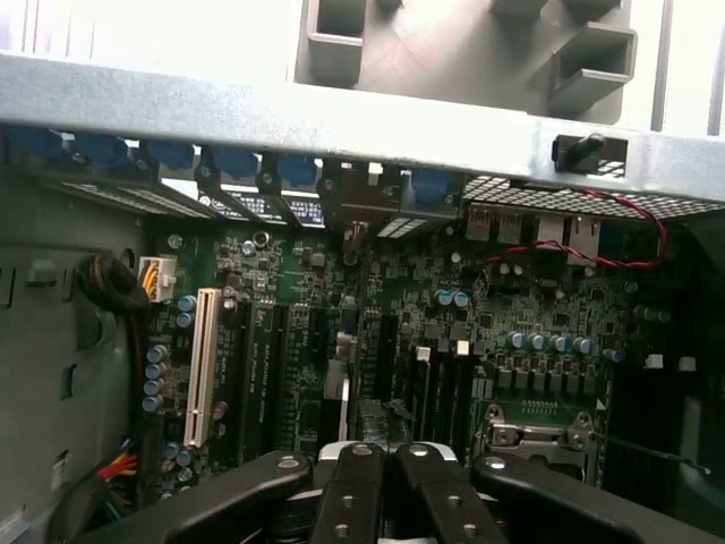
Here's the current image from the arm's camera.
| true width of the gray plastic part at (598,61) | 4.7 cm |
